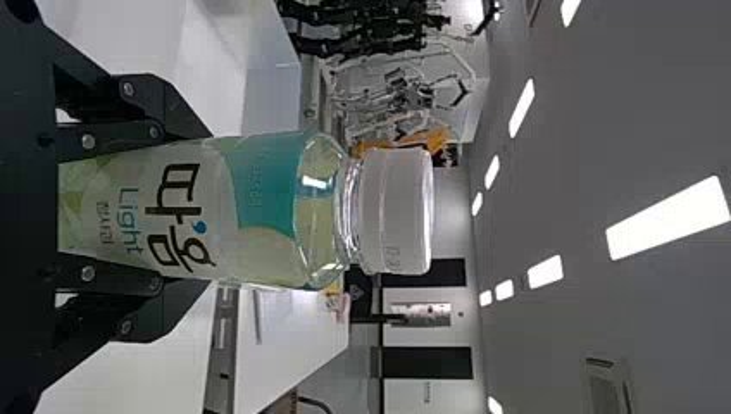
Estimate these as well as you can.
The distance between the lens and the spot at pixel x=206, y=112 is 18.6 inches.
